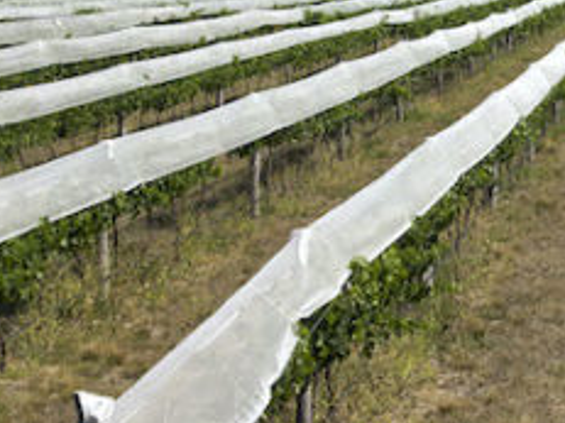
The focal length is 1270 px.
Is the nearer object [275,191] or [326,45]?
[275,191]

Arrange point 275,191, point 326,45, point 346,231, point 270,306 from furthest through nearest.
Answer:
1. point 326,45
2. point 275,191
3. point 346,231
4. point 270,306

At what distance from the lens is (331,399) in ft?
28.8

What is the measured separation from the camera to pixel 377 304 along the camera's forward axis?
339 inches

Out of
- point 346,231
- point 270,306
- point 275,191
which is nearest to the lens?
point 270,306

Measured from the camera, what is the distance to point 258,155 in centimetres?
1564

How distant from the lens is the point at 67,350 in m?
10.8

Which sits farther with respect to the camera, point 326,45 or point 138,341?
point 326,45

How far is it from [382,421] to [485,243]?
16.8ft

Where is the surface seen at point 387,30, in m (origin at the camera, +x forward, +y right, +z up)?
(32.81, 2.71, 4.63)

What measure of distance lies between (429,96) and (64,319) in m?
15.9

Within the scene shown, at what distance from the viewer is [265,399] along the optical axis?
6.58 m

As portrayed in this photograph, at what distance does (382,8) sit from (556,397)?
31226 mm

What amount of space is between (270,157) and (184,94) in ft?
5.31

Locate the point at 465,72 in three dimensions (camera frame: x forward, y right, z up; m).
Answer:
(31.10, 4.48, 3.42)

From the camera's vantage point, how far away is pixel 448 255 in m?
12.9

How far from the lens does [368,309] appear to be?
8.41 meters

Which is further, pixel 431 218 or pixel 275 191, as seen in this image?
pixel 275 191

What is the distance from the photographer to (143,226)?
15.0m

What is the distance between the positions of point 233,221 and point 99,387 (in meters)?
5.37

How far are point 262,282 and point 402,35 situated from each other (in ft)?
89.4

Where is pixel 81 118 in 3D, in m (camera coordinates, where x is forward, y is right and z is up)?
(17.15, -2.38, 1.19)

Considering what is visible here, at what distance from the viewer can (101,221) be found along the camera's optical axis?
11.7 m
